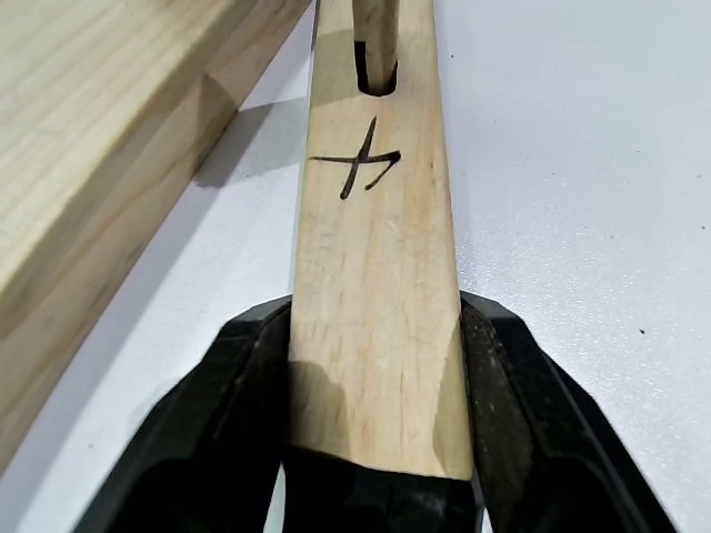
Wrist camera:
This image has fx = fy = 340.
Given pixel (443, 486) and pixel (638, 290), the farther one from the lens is pixel (638, 290).
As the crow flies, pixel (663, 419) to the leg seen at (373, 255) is 9.2 centimeters.
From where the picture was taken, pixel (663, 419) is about 9.3 centimeters away.
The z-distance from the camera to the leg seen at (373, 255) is 9.0 centimeters.
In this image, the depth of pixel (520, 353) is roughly 6.5 centimeters.
